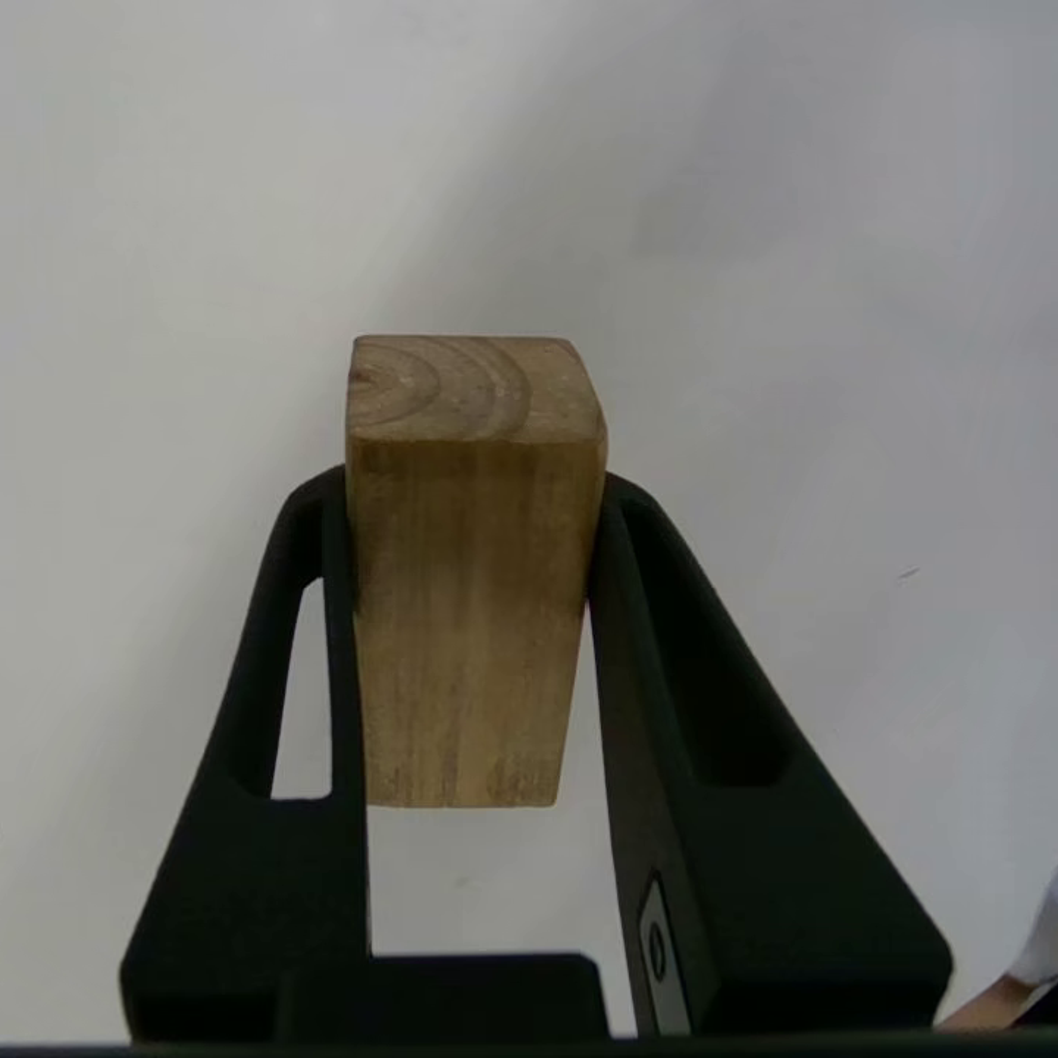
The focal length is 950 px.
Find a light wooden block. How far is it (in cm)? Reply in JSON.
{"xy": [473, 409], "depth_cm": 10.6}
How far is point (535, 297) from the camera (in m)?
0.228
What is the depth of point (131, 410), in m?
0.246
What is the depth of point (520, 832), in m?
0.294
